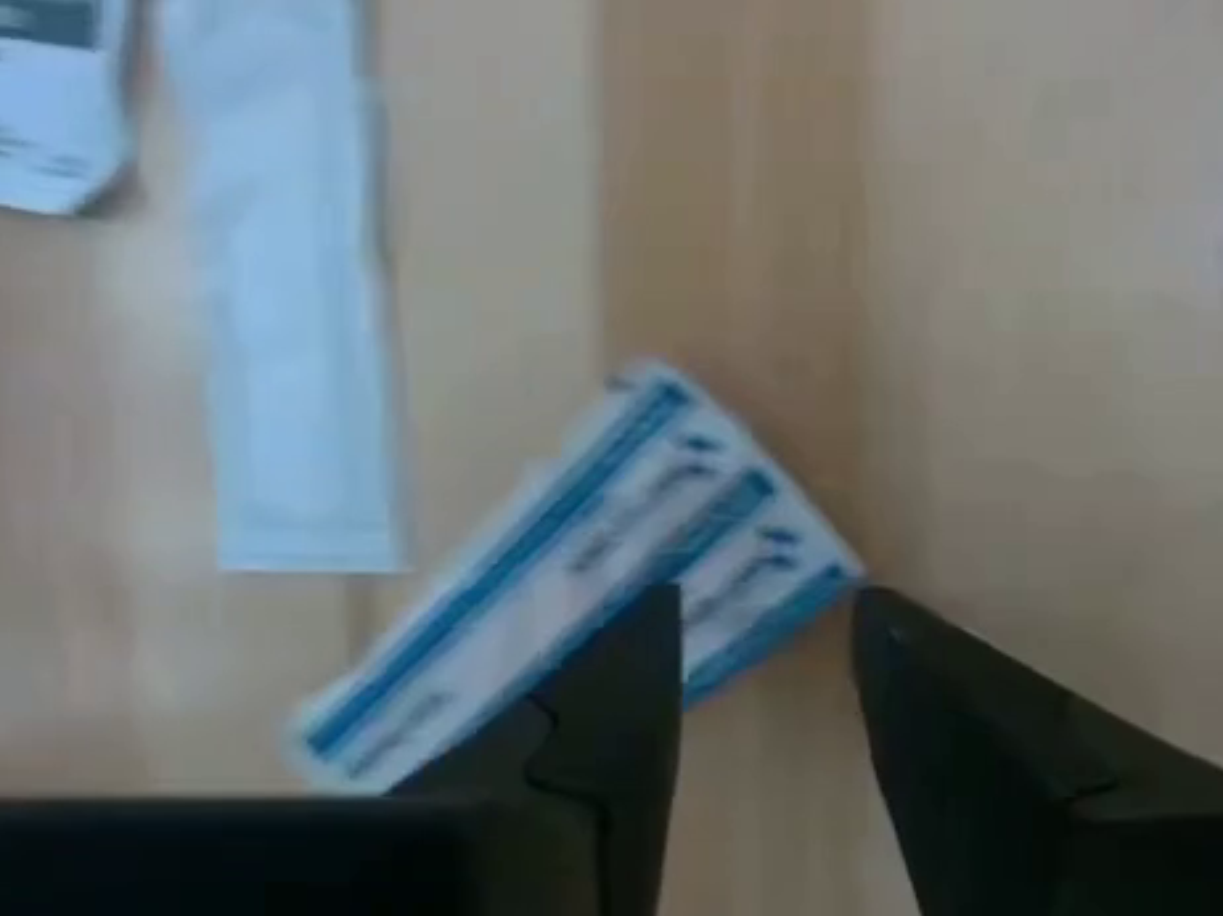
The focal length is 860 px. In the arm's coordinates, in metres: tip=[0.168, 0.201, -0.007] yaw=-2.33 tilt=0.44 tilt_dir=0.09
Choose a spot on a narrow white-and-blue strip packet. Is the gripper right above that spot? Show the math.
Narrow white-and-blue strip packet: pixel (663, 504)
Going straight down, the gripper lands at: (776, 617)
Offset right in the picture ≈ -0.014 m
Offset up in the picture ≈ 0.014 m
Picture right, in the arm's axes = (cos(yaw), sin(yaw)) = (cos(-2.33), sin(-2.33)) = (-0.688, -0.725)
Picture up, in the arm's axes = (-sin(yaw), cos(yaw)) = (0.725, -0.688)
Move = offset right × picture right + offset up × picture up = -0.014 × (-0.688, -0.725) + 0.014 × (0.725, -0.688) = (0.020, 0.001) m
Target = tip + move = (0.168, 0.201) + (0.020, 0.001) = (0.188, 0.202) m
Distance to move = √(0.020² + 0.001²) = 0.02002 m
Lined up (within 0.02 m)? 0.02002 ≥ 0.02, so no
